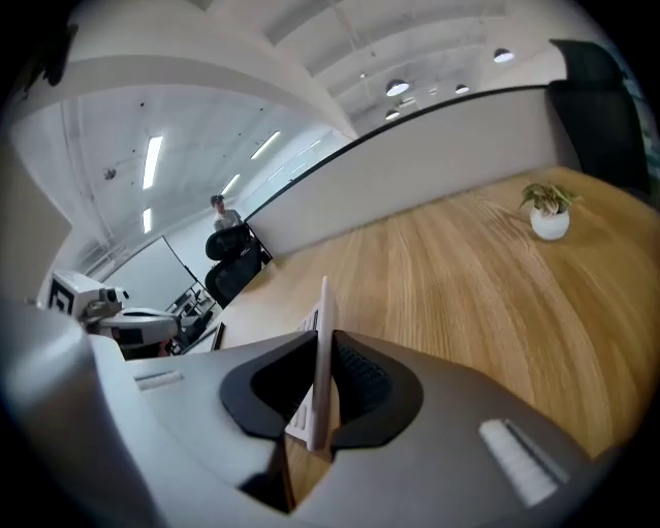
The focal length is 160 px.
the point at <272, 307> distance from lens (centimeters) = 37.5
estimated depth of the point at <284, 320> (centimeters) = 30.3
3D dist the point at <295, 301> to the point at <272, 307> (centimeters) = 7.9
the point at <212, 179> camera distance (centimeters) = 476.5
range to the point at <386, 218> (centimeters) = 46.4
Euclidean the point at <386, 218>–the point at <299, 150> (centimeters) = 545.5
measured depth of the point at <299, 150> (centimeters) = 437.9
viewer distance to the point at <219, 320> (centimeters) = 47.4
